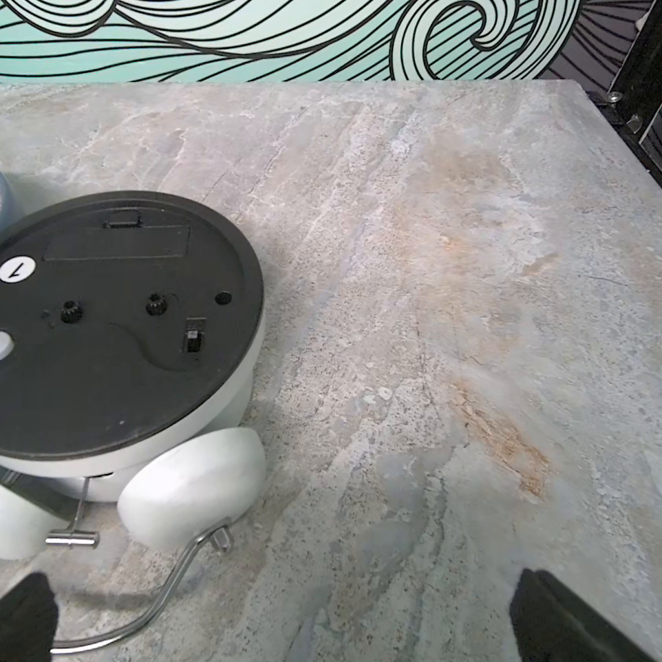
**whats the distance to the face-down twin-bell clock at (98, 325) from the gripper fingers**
110 millimetres

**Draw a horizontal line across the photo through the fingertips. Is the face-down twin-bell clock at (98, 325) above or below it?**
above

